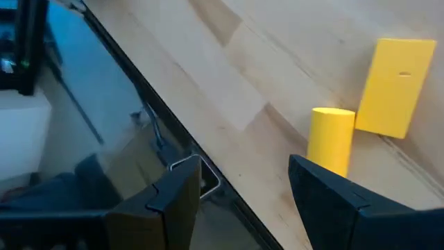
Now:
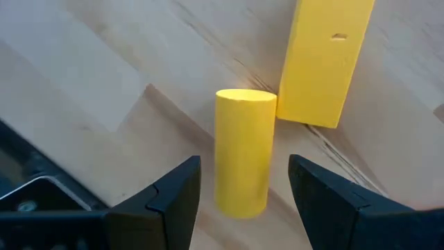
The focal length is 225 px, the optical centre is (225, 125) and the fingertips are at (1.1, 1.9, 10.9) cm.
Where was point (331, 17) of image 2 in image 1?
[399, 61]
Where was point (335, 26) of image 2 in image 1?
[402, 67]
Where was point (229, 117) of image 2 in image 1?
[319, 126]
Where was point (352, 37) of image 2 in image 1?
[415, 74]
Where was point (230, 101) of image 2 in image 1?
[321, 113]
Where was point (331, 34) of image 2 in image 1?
[398, 72]
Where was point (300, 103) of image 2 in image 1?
[373, 118]
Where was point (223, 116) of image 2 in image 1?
[315, 125]
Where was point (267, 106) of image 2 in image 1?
[347, 120]
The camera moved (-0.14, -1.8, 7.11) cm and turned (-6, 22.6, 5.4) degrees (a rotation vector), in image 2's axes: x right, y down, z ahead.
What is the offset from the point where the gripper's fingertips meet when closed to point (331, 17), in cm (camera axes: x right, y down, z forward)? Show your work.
Match in image 1: (399, 61)
Lens distortion: small
With the camera's turn undone = (399, 61) rotated by (6, -22.6, -5.4) degrees = (283, 39)
Parallax in x = 283 - 331 = -48 px
Pixels from centre = 283 - 225 = 58 px
Depth = (focal length · move right - pixels from centre · move ahead) / parallax = (225 · (-0.14) - 58 · 7.11) / (-48) = (-31.5 - 412.38) / (-48) = -443.88 / (-48) = 9.2 cm
Right of the camera = (x - centre x) · depth / focal length = (331 - 225) · 9.2 / 225 = 4.3 cm
Down from the camera = (y - centre y) · depth / focal length = (17 - 125) · 9.2 / 225 = -4.4 cm
Offset = (right, down, depth) - fingertips = (4.3, -4.4, 9.2) - (1.1, 1.9, 10.9) = (3.2, -6.3, -1.7) cm
Between the fingers? no
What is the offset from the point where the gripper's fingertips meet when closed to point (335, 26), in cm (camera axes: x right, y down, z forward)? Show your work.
Match in image 1: (402, 67)
Lens distortion: small
With the camera's turn undone = (402, 67) rotated by (6, -22.6, -5.4) degrees = (285, 44)
Parallax in x = 285 - 335 = -50 px
Pixels from centre = 285 - 225 = 60 px
Depth = (focal length · move right - pixels from centre · move ahead) / parallax = (225 · (-0.14) - 60 · 7.11) / (-50) = (-31.5 - 426.6) / (-50) = -458.1 / (-50) = 9.2 cm
Right of the camera = (x - centre x) · depth / focal length = (335 - 225) · 9.2 / 225 = 4.5 cm
Down from the camera = (y - centre y) · depth / focal length = (26 - 125) · 9.2 / 225 = -4.0 cm
Offset = (right, down, depth) - fingertips = (4.5, -4.0, 9.2) - (1.1, 1.9, 10.9) = (3.4, -5.9, -1.7) cm
Between the fingers? no
